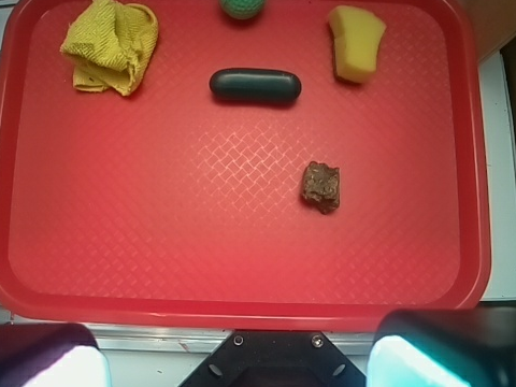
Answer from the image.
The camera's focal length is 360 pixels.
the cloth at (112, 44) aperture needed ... 6.6 centimetres
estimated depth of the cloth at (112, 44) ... 27.1 centimetres
